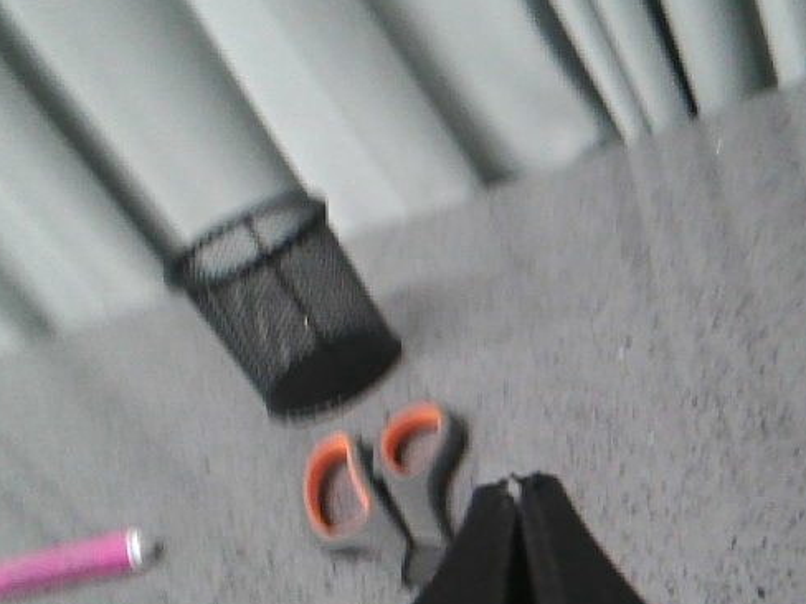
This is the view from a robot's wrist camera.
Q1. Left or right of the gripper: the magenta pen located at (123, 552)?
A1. From what I can see, left.

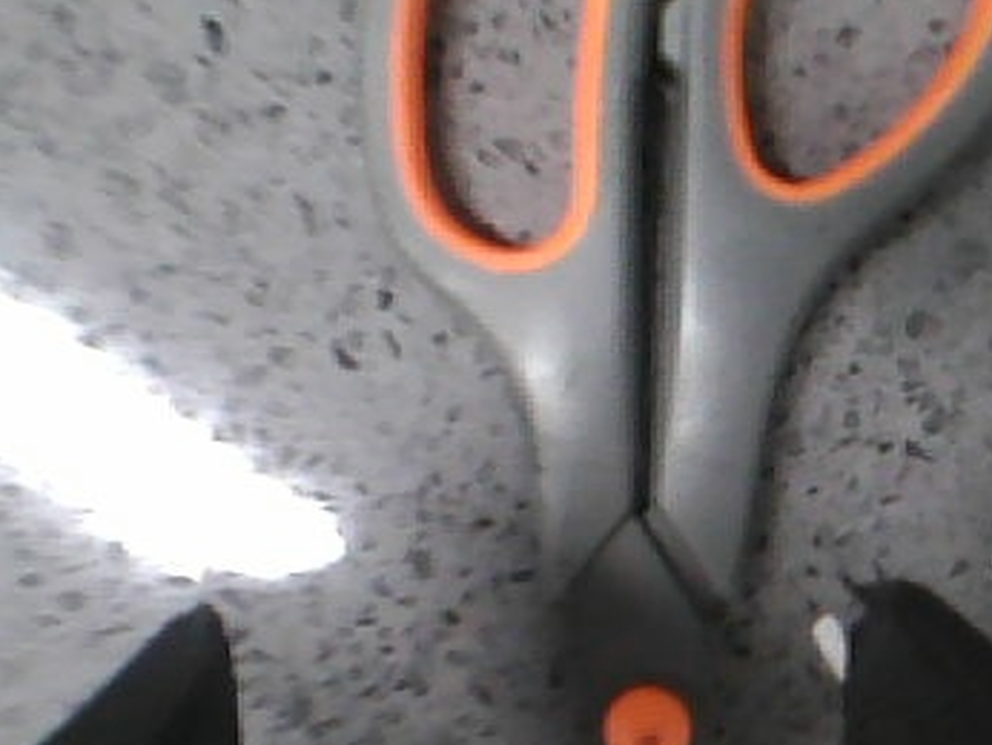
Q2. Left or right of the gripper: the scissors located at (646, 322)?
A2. From what I can see, right.

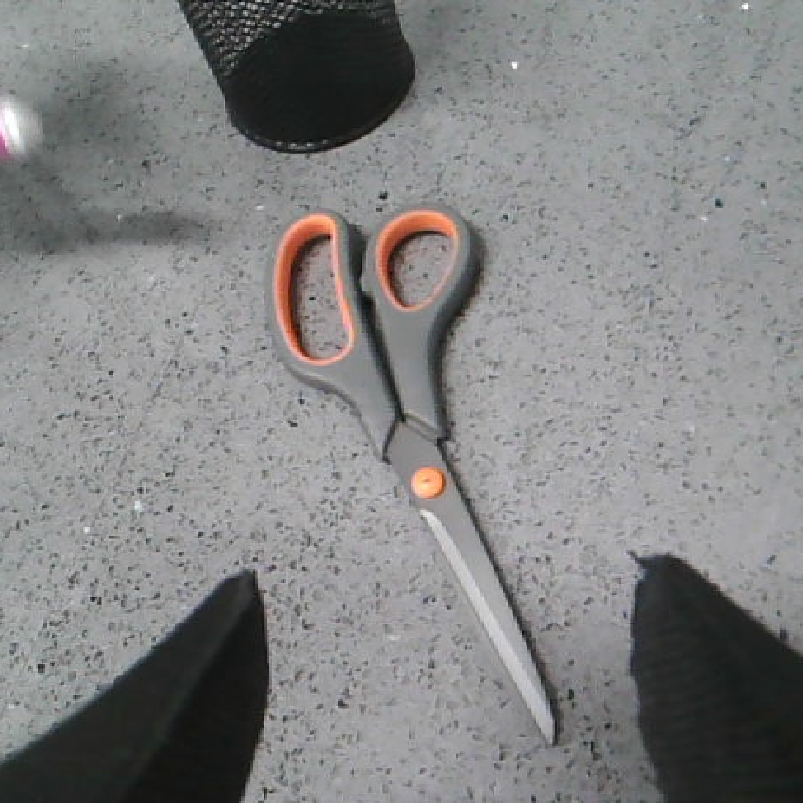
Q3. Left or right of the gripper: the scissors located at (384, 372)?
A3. From what I can see, left.

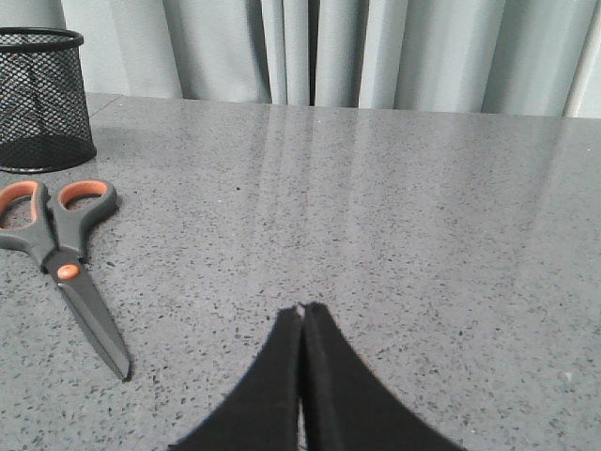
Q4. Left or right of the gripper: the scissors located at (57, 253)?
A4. From what I can see, left.

